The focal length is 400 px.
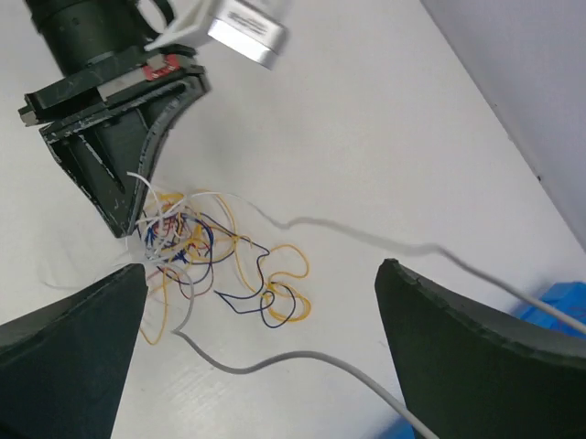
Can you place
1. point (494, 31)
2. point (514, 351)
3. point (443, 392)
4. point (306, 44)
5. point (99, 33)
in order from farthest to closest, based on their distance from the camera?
point (494, 31) > point (306, 44) > point (99, 33) > point (443, 392) > point (514, 351)

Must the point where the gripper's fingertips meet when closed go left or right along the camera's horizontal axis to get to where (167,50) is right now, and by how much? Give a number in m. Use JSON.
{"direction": "left", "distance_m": 0.052}

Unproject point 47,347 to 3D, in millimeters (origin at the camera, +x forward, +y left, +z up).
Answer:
(77, 51, -27)

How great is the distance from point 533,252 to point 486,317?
1.869 ft

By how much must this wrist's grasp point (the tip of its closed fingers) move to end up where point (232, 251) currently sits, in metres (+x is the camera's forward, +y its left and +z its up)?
(0.285, 0.055, -0.018)

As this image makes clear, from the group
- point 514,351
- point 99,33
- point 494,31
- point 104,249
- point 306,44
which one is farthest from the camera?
point 494,31

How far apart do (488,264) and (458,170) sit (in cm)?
13.5

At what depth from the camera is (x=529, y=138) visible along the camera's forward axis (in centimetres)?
61.5

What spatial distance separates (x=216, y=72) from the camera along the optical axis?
470 mm

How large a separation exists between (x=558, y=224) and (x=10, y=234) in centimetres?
71.1

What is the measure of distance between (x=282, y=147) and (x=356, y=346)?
0.251m

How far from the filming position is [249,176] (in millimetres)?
458

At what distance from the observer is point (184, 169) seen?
433 millimetres

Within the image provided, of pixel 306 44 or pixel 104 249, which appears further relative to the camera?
pixel 306 44

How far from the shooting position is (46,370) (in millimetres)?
77

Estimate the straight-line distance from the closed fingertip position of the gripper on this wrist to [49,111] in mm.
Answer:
152

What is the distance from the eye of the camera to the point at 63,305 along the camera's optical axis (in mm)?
97

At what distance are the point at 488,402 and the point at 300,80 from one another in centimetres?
48.0

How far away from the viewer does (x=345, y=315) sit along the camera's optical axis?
465 millimetres

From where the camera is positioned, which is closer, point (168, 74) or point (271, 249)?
point (168, 74)

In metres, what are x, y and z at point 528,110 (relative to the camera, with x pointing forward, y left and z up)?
(0.595, -0.338, 0.158)

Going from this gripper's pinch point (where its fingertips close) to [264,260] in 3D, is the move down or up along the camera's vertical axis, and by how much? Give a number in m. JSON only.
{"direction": "down", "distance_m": 0.027}

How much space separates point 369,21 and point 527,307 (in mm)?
452

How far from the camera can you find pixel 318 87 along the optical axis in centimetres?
51.5

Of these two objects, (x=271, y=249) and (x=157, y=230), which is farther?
(x=271, y=249)

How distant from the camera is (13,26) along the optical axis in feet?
1.316

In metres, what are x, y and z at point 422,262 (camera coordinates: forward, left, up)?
(0.515, -0.162, -0.054)
